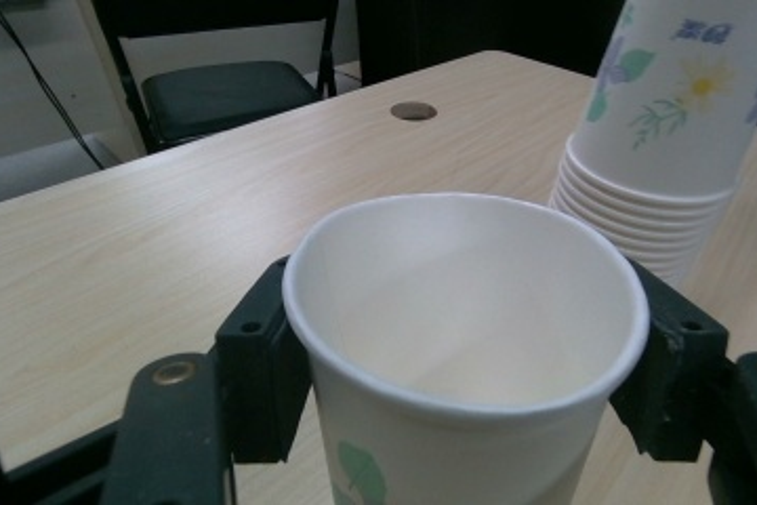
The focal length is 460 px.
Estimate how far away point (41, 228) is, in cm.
31.0
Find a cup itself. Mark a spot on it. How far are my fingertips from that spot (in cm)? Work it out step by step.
Where the fingertips would meet: at (445, 283), depth ≈ 11.4 cm
Cup itself: at (465, 301), depth ≈ 11.5 cm
Forward = object depth − fingertip depth = 11.5 − 11.4 = 0.1 cm
Right of the fingertips ≈ 0.5 cm
Down from the fingertips ≈ 0.5 cm
Distance = √(forward² + right² + down²) = √(0.1² + 0.5² + 0.5²) = 0.7 cm
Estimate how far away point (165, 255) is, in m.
0.293
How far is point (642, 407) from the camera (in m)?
0.076
